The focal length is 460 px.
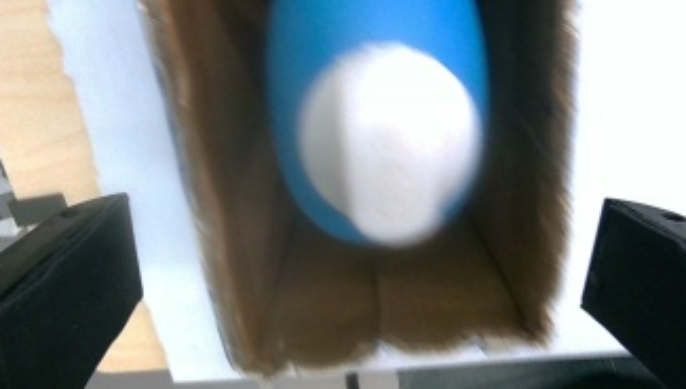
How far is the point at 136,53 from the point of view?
26.5cm

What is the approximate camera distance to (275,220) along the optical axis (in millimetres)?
183

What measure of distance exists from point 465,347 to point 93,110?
10.12 inches

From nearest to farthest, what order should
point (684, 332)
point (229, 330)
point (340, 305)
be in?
1. point (684, 332)
2. point (229, 330)
3. point (340, 305)

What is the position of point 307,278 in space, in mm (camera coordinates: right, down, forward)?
(-13, 31, 169)

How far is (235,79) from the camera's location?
15.8cm

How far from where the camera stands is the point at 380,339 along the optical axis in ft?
0.45

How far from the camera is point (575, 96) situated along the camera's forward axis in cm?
11.1

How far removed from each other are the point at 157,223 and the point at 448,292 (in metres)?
0.22

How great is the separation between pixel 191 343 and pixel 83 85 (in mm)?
195

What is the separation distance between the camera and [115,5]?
0.844 ft

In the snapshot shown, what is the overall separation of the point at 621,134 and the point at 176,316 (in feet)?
1.03

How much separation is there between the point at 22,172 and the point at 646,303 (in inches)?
13.88

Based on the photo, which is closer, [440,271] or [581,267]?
[440,271]

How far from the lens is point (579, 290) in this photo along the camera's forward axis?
311 mm

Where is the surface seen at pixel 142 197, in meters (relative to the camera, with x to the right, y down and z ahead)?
(-0.134, 0.002, 0.298)

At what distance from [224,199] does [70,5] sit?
20.8 centimetres

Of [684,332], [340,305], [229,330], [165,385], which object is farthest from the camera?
[165,385]

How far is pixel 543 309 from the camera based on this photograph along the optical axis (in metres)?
0.13

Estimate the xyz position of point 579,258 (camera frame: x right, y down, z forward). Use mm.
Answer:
(152, 42, 304)

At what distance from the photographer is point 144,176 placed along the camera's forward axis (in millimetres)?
293

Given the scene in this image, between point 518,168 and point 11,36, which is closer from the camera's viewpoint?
point 518,168

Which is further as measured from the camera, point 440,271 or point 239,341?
point 440,271
